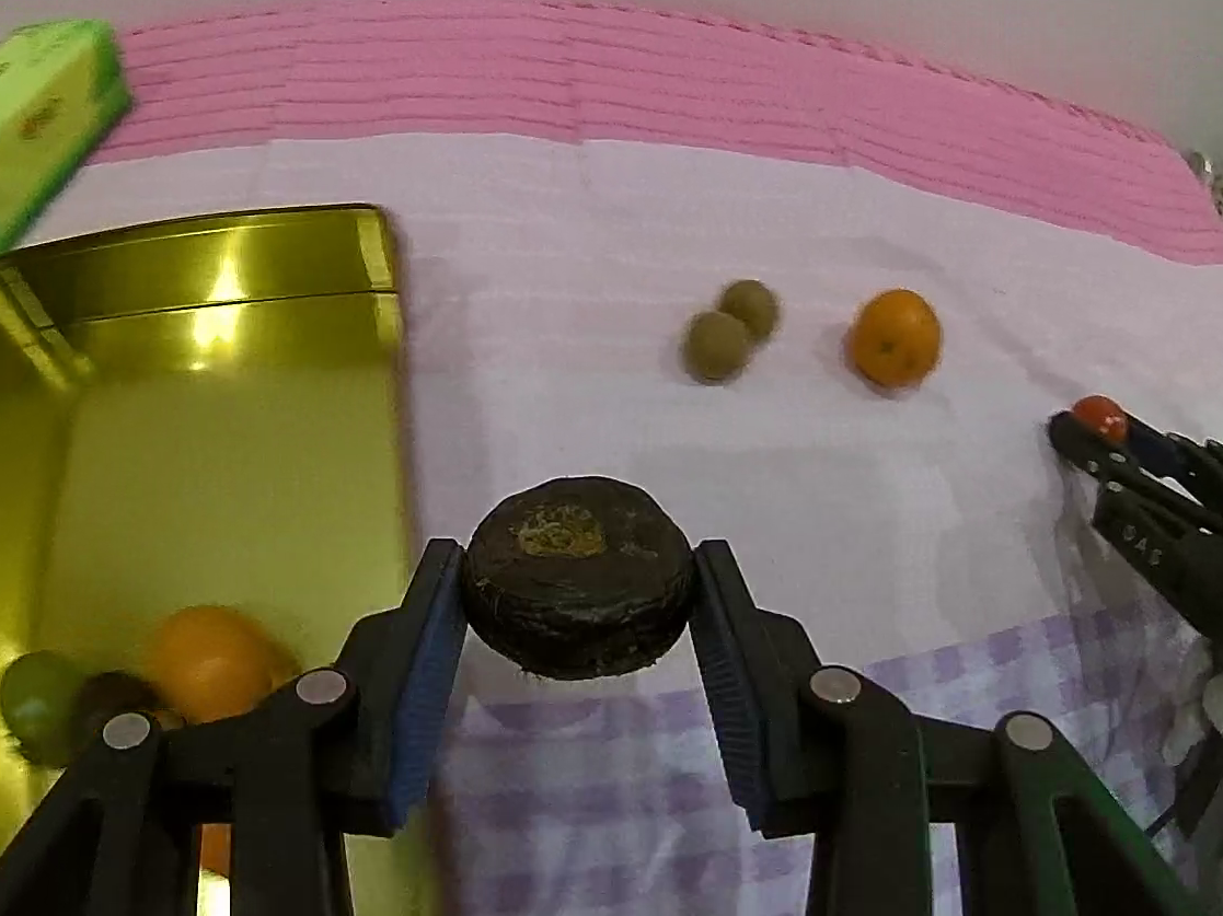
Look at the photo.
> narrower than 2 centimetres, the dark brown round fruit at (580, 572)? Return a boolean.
false
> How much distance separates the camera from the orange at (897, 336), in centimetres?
About 23.8 centimetres.
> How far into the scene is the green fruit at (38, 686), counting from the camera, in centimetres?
I'd say 13.1 centimetres.
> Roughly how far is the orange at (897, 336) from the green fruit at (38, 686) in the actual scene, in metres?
They're about 0.312 metres apart.
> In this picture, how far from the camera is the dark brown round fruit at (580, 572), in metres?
It's 0.101 metres away.
